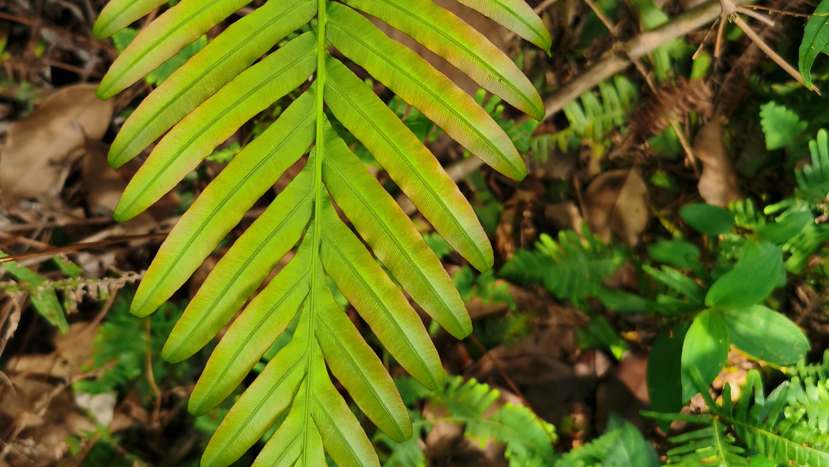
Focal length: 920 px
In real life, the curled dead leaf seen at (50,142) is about 2.5 inches long.
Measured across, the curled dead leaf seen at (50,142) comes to 1.2 inches.
